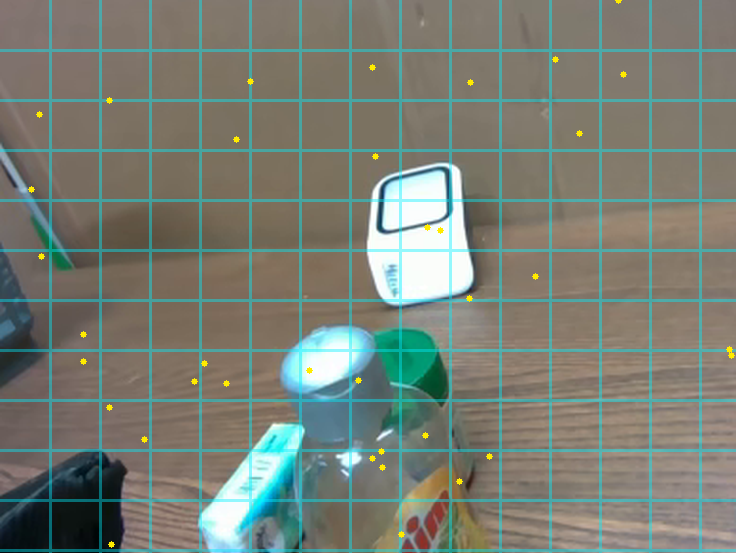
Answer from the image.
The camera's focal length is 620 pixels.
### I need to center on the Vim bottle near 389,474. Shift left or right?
left

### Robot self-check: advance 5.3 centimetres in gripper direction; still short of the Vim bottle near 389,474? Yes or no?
yes

